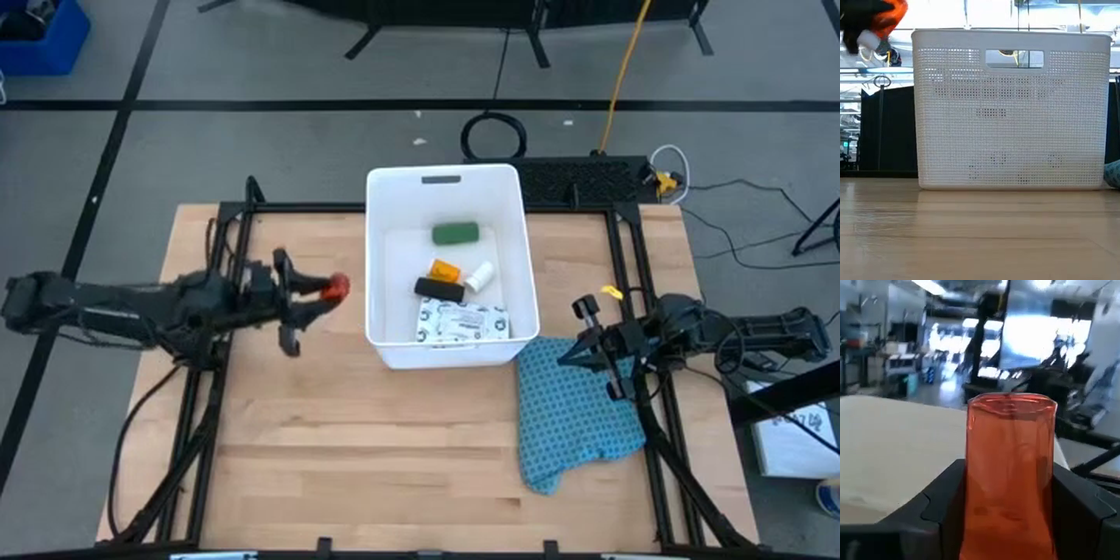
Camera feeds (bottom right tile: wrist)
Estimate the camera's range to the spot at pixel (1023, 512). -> approx. 8.4 cm
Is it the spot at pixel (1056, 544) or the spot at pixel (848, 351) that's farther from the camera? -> the spot at pixel (848, 351)
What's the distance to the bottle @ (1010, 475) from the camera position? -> approx. 8.5 cm
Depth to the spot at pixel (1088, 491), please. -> approx. 7.3 cm
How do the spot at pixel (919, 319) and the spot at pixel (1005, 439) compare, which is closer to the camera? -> the spot at pixel (1005, 439)
